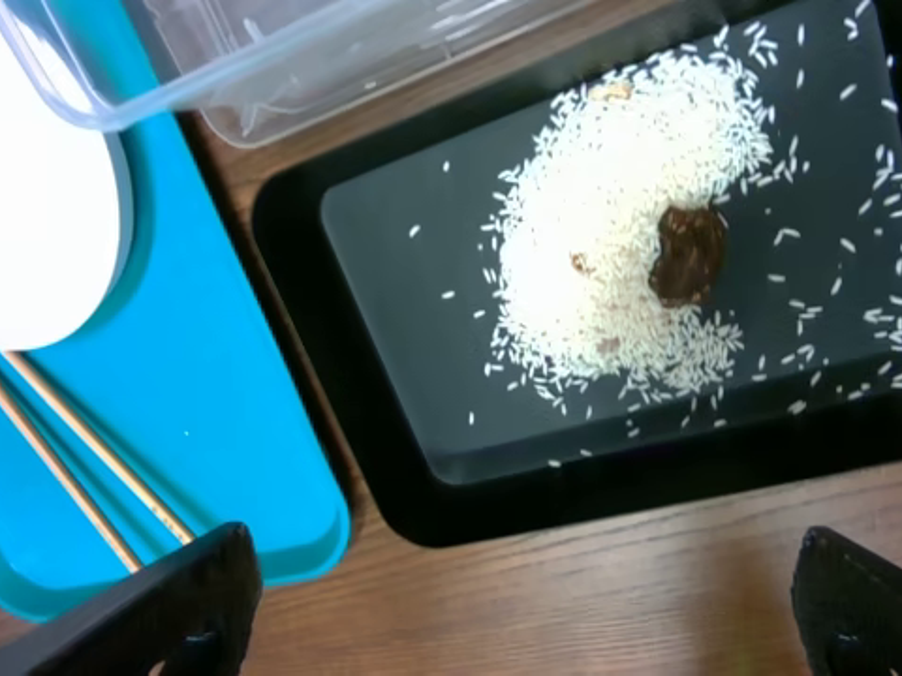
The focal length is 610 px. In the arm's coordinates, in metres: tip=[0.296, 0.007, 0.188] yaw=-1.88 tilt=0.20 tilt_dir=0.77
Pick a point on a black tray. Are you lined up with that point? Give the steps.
Black tray: at (679, 479)
Spot straight below the gripper: (601, 278)
Error right in the picture: about 0.041 m
Error up in the picture: about -0.093 m
Picture right, in the arm's axes = (cos(yaw), sin(yaw)) = (cos(-1.88), sin(-1.88)) = (-0.304, -0.953)
Picture up, in the arm's axes = (-sin(yaw), cos(yaw)) = (0.953, -0.304)
Move = error right * picture right + error up * picture up = 0.041 * (-0.304, -0.953) + (-0.093) * (0.953, -0.304) = (-0.101, -0.011) m
Goal = tip + move = (0.296, 0.007) + (-0.101, -0.011) = (0.195, -0.004) m
Length of the move = sqrt((-0.101)^2 + (-0.011)^2) = 0.102 m
Lined up (within 0.02 m)? 0.102 >= 0.02, so no
